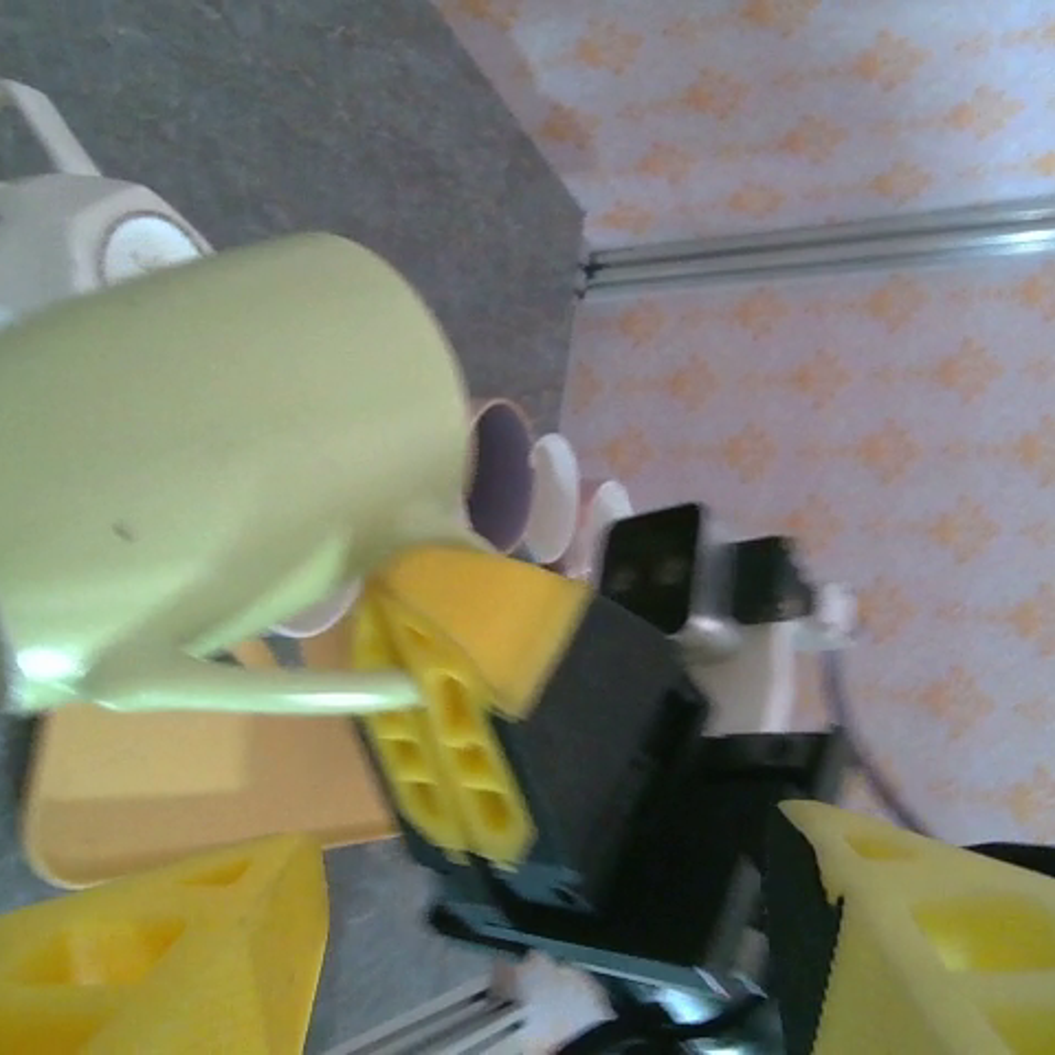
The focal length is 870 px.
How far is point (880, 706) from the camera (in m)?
0.718
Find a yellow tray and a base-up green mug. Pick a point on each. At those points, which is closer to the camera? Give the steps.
Yellow tray: pixel (132, 792), depth ≈ 40.3 cm
Base-up green mug: pixel (161, 462), depth ≈ 14.4 cm
Depths: 14.4 < 40.3
Answer: base-up green mug
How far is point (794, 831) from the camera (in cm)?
8.2
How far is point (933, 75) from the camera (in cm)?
61.6
